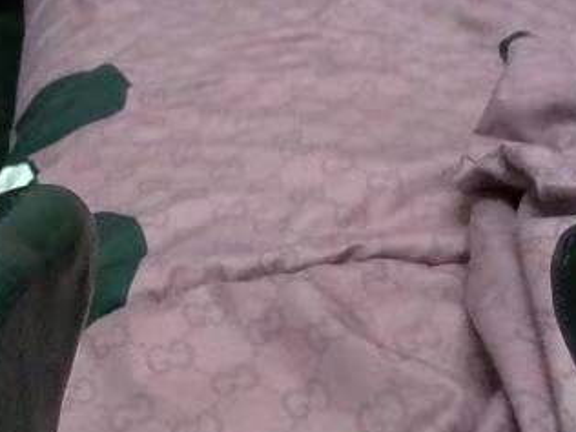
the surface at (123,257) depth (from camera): 12 inches.
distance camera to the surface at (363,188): 13 inches.
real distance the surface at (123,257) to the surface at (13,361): 9 inches.
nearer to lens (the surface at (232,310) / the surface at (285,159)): The surface at (232,310).
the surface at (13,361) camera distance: 3 inches.
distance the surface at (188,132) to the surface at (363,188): 4 inches.
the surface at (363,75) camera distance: 18 inches.
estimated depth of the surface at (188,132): 16 inches.
